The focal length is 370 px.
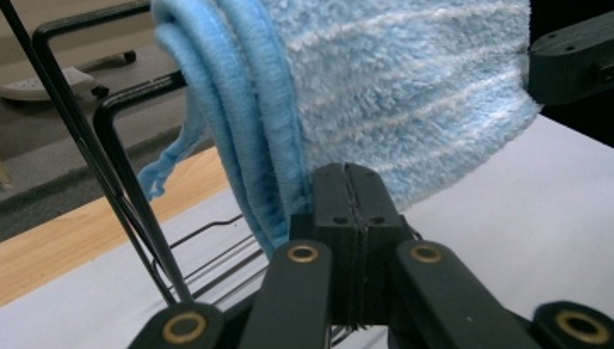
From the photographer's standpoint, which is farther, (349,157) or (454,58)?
(454,58)

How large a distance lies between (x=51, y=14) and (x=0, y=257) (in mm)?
1013

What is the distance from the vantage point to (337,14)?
116 millimetres

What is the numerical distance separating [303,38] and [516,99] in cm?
9.6

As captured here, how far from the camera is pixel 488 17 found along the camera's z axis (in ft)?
0.466

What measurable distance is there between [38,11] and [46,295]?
108.7 cm

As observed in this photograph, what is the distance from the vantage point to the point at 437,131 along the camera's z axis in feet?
0.446

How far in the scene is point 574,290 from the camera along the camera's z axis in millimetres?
345

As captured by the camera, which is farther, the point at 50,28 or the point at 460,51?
the point at 460,51

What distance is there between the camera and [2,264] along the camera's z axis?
1.190 ft

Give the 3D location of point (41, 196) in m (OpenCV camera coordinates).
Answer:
(-0.877, 0.073, 1.206)

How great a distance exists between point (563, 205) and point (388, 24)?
0.411 m

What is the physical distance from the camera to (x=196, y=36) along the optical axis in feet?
0.286

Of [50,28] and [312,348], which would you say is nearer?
[312,348]

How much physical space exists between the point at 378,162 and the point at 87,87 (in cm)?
176.3

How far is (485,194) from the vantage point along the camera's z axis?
43.2 cm

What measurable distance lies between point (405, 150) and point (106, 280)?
12.56 inches

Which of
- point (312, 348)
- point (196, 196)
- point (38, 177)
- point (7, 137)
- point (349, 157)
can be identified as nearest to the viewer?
point (312, 348)

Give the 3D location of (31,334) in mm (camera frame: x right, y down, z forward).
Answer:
(-225, 131, 298)

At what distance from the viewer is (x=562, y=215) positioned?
412mm

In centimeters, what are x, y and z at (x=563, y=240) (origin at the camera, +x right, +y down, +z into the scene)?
(27.0, 7.0, 38.6)

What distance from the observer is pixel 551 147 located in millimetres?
502

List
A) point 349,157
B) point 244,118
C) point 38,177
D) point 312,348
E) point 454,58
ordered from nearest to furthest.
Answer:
point 312,348
point 244,118
point 349,157
point 454,58
point 38,177
